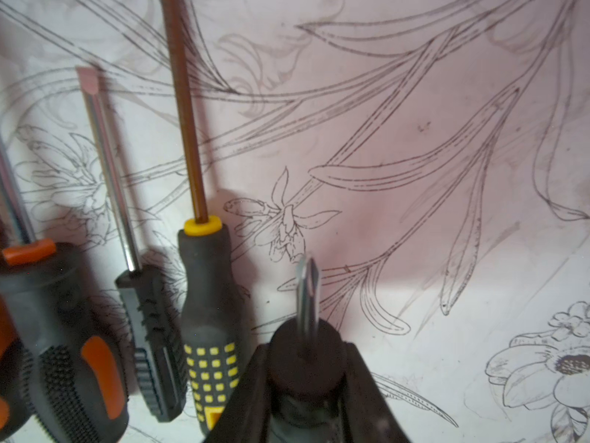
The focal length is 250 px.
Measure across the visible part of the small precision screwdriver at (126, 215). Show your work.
Real size ≈ 14.1 cm
Edge pixels: (94, 68), (172, 419)
Size in the image = √((172 - 94)² + (419 - 68)²) = 360 px
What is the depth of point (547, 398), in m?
0.150
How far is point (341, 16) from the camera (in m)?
0.080
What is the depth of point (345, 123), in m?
0.092
